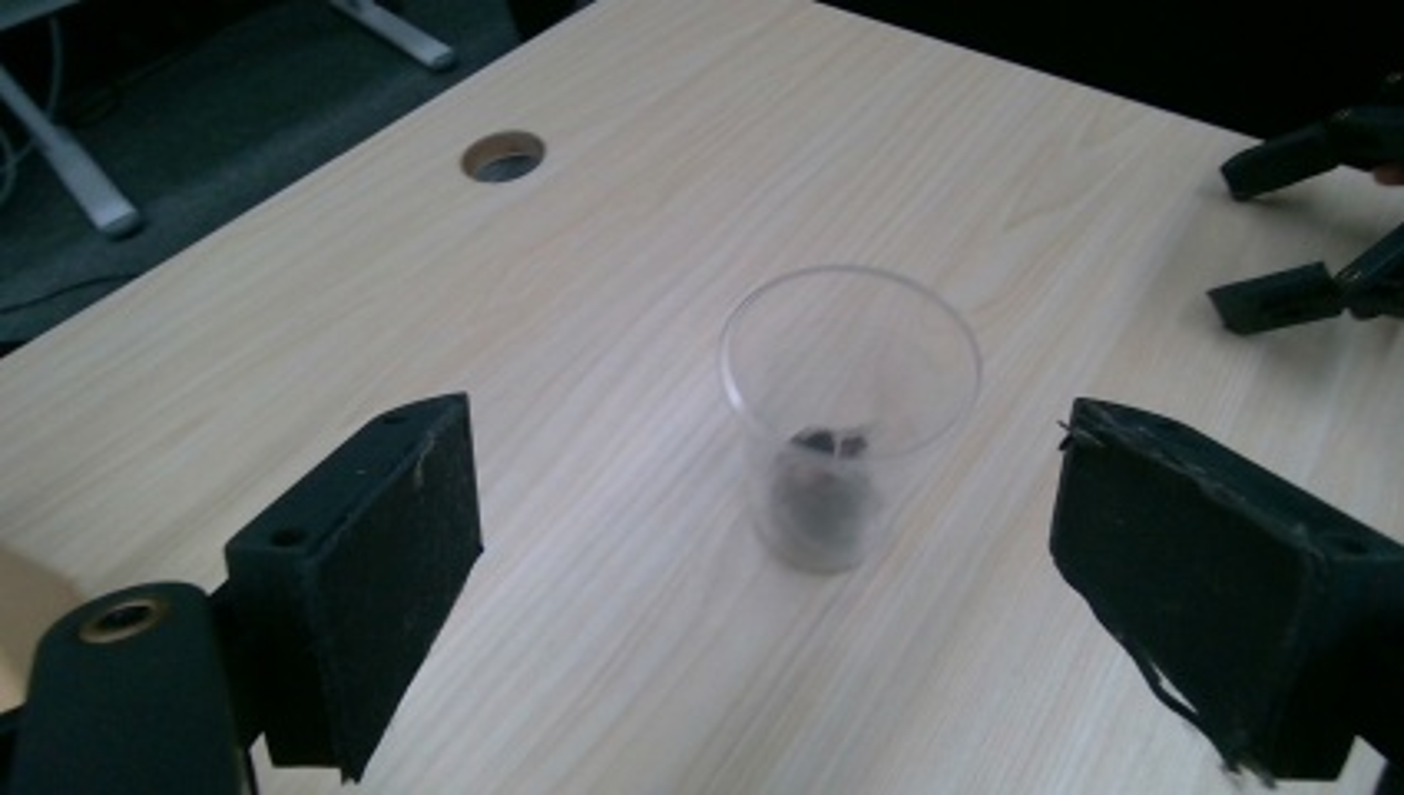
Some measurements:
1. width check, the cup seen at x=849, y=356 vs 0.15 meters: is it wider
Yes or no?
no
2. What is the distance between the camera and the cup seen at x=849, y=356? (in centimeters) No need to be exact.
24
